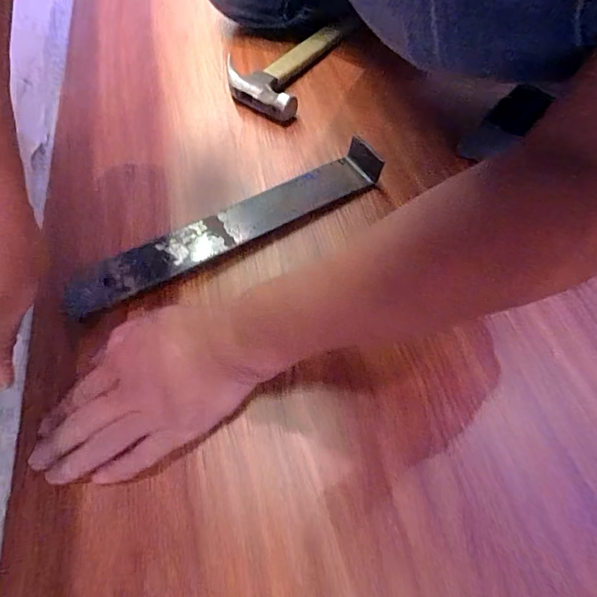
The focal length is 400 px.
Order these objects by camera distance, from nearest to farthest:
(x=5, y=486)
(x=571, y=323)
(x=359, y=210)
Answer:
(x=5, y=486)
(x=571, y=323)
(x=359, y=210)

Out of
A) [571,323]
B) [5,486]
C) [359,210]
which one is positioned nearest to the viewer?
[5,486]

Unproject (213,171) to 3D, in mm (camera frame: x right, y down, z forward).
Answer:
(-97, -144, 456)

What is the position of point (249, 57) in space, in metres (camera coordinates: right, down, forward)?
(-0.072, -0.356, 0.590)

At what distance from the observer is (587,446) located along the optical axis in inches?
11.25

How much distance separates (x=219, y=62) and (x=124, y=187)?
25.8 cm

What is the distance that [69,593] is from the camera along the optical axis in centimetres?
25.8

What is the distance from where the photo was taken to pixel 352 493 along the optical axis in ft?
0.915

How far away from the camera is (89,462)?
0.909ft

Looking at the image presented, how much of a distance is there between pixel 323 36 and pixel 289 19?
0.176 feet

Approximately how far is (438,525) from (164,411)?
20.1 cm

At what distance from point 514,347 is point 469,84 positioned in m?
0.341

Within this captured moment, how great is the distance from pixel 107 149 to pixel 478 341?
0.462 m

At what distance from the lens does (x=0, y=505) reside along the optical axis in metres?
0.285

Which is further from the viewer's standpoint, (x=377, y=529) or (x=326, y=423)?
(x=326, y=423)

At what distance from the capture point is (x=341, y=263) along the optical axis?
376 millimetres

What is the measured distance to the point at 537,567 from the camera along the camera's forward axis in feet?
0.825

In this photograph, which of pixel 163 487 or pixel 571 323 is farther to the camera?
pixel 571 323

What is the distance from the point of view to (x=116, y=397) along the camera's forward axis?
0.919ft

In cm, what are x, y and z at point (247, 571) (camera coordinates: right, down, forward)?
(-3.3, 17.7, 26.0)

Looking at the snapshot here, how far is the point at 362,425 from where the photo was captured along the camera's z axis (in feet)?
0.993

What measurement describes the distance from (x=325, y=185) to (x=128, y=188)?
0.727 feet

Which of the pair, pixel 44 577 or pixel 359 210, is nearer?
pixel 44 577
